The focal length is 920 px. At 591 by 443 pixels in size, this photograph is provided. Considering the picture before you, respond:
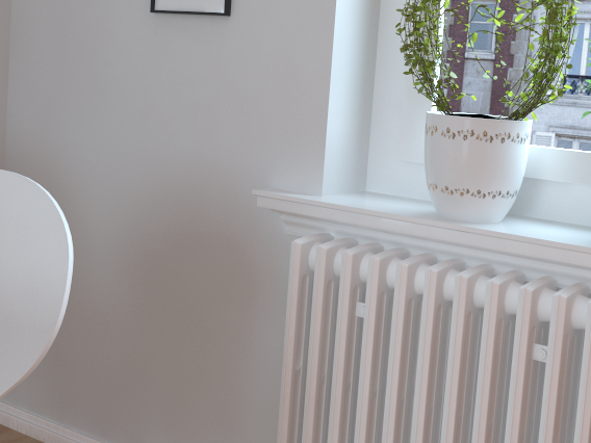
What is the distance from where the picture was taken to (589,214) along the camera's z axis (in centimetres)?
187

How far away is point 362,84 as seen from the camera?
2.10 meters

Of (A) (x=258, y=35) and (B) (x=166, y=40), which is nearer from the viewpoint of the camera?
(A) (x=258, y=35)

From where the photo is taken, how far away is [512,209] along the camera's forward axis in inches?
77.4

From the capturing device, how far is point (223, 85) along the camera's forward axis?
2.18 m

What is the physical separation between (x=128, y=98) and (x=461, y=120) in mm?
973

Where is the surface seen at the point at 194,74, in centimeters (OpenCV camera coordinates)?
(-24, -36, 223)

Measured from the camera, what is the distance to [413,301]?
1814 mm

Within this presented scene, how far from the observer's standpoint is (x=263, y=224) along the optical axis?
2.14 metres

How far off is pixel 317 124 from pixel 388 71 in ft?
0.76

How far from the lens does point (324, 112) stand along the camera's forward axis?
2.01m

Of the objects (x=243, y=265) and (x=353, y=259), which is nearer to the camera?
(x=353, y=259)

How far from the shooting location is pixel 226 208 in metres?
2.21

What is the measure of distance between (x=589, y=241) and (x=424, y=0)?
0.59 meters

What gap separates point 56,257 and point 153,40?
94 centimetres

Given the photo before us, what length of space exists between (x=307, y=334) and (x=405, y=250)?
28 cm

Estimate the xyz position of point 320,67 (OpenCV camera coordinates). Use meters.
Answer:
(0.06, -0.34, 2.01)

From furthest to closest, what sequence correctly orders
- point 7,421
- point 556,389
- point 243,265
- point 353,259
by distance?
point 7,421, point 243,265, point 353,259, point 556,389

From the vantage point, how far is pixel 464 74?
6.52 ft

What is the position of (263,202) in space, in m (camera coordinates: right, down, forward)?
(-0.07, -0.04, 2.06)

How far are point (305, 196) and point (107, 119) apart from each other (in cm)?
68

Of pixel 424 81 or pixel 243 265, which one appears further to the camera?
pixel 243 265

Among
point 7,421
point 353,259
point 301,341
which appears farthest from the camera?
point 7,421
